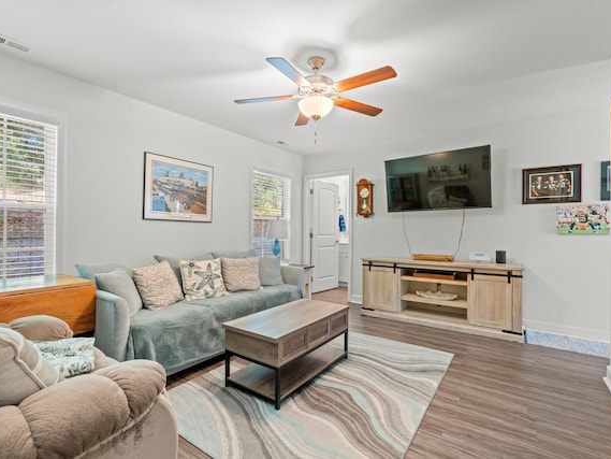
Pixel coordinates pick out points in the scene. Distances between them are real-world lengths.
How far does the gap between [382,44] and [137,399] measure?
247cm

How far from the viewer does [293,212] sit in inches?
213

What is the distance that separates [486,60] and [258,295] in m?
2.86

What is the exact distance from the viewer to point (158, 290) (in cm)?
273

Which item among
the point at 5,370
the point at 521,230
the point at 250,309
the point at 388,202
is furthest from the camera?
the point at 388,202

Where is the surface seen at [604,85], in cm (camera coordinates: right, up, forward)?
(267, 129, 293)

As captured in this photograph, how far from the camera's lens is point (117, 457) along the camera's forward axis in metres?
0.98

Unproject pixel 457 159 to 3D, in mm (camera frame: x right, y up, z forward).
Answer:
(1835, 842, 3903)

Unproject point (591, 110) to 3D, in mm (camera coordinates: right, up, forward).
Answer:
(3035, 1268, 3481)

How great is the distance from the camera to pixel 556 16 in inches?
78.3

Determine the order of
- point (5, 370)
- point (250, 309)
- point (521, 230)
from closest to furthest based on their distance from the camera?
point (5, 370) → point (250, 309) → point (521, 230)

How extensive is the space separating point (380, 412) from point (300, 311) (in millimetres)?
959

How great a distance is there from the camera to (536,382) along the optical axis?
8.15 feet

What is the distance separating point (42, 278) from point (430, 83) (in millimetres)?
3516

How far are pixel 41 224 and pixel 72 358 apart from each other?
177 cm

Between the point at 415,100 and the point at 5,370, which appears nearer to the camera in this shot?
the point at 5,370

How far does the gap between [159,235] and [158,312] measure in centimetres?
118

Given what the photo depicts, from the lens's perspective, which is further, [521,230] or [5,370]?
[521,230]

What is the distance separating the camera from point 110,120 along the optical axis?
303cm

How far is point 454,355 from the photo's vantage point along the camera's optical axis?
118 inches

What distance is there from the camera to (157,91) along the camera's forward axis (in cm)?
304

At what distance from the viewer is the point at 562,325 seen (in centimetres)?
357

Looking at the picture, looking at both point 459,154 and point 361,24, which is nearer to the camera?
point 361,24
